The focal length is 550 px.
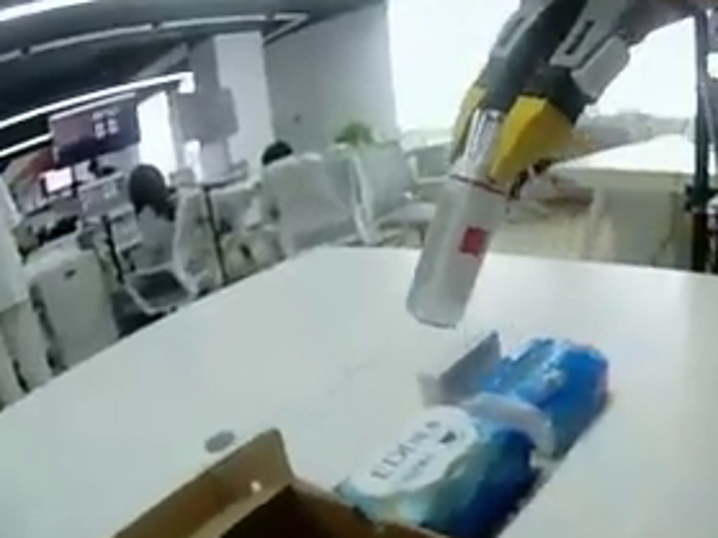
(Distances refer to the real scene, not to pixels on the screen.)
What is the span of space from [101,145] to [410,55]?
12.214 ft

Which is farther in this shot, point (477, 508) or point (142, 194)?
point (142, 194)

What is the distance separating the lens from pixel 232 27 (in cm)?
627.3

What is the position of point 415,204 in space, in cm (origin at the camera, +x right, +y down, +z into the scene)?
(37.8, -44.6, 375.9)

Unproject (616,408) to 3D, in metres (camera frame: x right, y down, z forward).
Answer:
(0.255, 0.136, 0.486)

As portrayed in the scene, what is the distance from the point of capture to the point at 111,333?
3.07 meters

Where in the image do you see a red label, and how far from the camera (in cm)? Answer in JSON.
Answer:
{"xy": [472, 240], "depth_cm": 27.9}

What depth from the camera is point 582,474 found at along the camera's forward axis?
405mm

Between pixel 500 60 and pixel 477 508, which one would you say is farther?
pixel 477 508

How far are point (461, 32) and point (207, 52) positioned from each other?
3154mm

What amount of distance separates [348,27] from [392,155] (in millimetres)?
3330

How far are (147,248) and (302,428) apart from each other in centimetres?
273.6

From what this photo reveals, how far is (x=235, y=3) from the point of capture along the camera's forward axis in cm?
561.5

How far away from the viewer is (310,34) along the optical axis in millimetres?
6637

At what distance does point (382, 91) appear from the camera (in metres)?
6.13

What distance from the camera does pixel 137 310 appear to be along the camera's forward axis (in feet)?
10.36

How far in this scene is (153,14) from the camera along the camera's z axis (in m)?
5.11

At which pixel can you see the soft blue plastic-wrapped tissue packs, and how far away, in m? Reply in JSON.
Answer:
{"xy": [477, 444], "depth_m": 0.378}

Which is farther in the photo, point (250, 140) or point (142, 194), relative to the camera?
point (250, 140)
